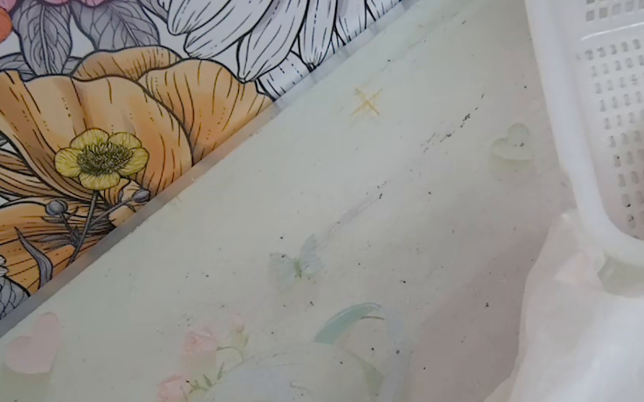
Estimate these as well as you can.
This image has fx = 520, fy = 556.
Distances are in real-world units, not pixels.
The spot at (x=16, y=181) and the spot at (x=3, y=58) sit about 9.7 centimeters from each other.
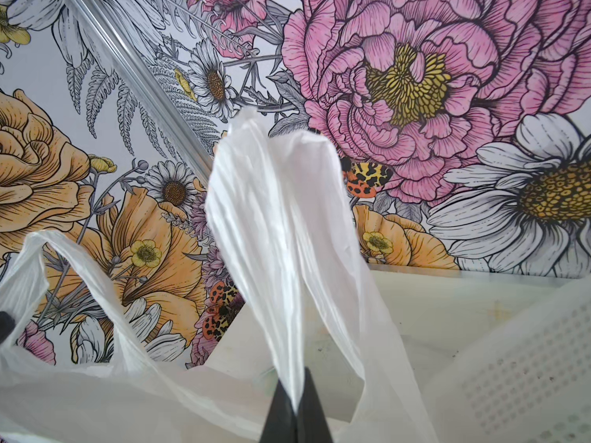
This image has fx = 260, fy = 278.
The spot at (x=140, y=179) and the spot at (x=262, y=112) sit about 30.5 centimeters from each other.
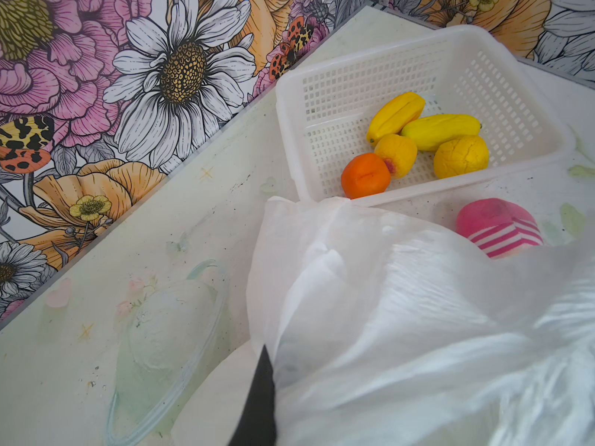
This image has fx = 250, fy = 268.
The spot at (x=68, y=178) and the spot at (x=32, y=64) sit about 16.5 centimeters from each other.
